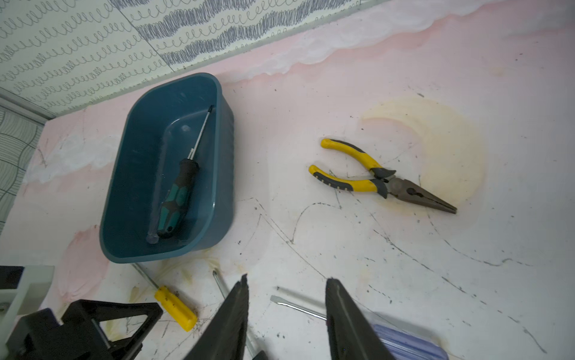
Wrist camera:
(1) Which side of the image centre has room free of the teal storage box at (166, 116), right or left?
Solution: Right.
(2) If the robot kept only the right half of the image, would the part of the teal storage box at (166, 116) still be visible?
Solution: No.
